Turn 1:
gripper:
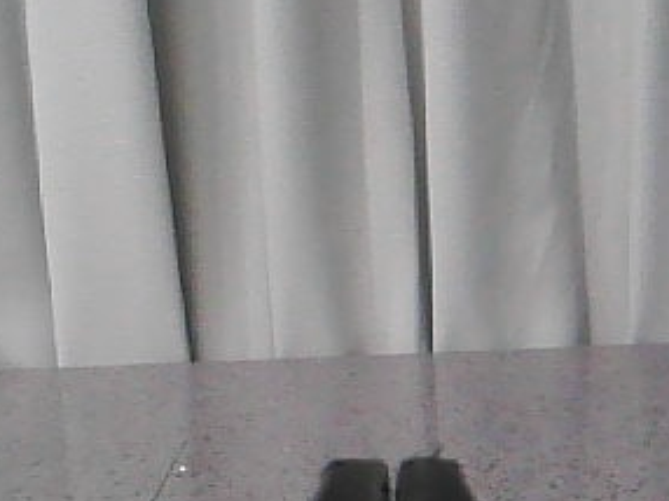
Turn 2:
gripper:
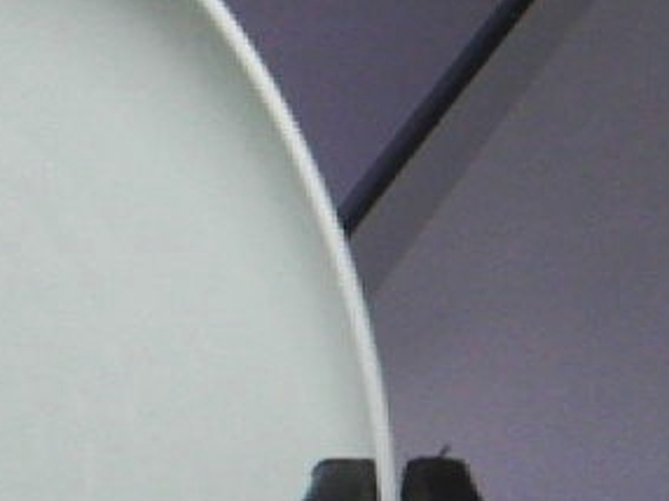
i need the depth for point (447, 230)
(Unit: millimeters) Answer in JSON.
{"answer_mm": 1461}

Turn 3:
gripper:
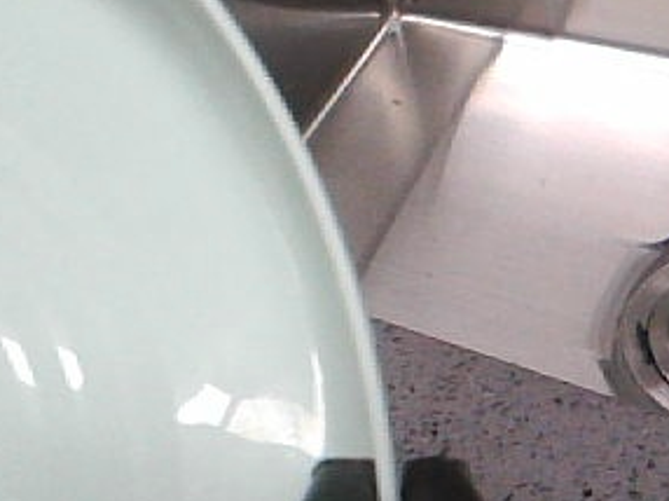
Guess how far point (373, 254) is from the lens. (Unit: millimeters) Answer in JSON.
{"answer_mm": 653}

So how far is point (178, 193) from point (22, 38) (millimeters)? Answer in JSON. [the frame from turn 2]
{"answer_mm": 35}

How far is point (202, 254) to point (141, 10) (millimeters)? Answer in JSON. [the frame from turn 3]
{"answer_mm": 36}

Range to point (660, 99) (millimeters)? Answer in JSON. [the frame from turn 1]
{"answer_mm": 742}

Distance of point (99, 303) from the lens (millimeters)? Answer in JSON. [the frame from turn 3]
{"answer_mm": 158}

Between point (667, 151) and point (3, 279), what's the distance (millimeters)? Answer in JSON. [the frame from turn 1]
{"answer_mm": 462}

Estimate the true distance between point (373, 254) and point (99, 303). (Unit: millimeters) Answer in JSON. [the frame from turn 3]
{"answer_mm": 498}

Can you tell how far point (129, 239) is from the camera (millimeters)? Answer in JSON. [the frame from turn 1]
{"answer_mm": 795}

